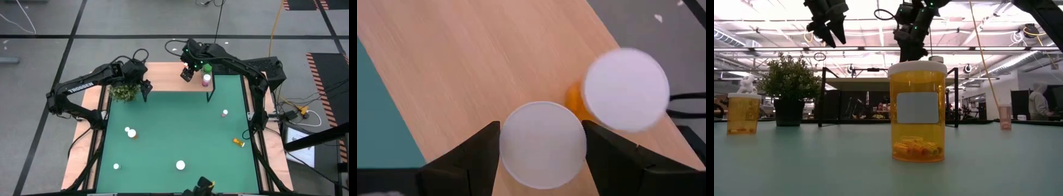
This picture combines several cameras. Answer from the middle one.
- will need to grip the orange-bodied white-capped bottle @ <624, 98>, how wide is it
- 0.042 meters
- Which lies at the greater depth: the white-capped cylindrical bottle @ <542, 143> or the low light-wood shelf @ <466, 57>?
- The low light-wood shelf
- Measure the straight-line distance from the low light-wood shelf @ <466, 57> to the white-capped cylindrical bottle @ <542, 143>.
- 0.104 meters
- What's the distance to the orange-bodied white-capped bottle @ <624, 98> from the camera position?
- 0.097 meters
